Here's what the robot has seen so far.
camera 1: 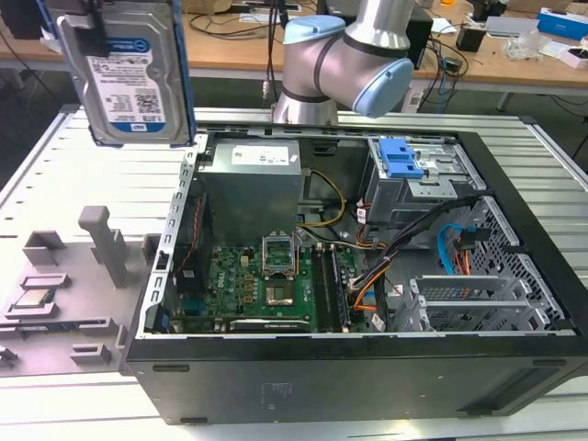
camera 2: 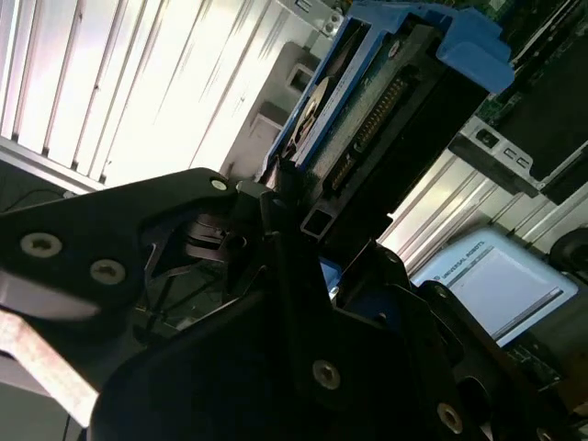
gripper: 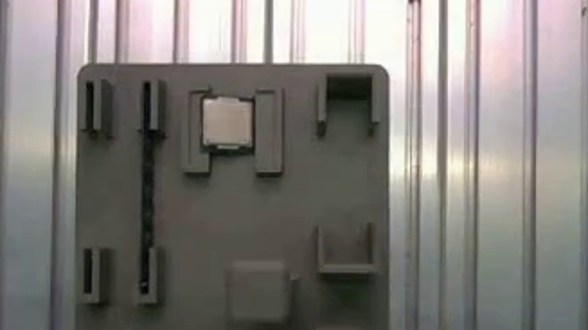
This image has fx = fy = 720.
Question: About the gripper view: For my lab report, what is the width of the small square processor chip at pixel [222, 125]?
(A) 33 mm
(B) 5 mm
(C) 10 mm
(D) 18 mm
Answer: A

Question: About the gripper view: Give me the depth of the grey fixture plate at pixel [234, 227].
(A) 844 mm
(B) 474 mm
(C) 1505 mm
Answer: B

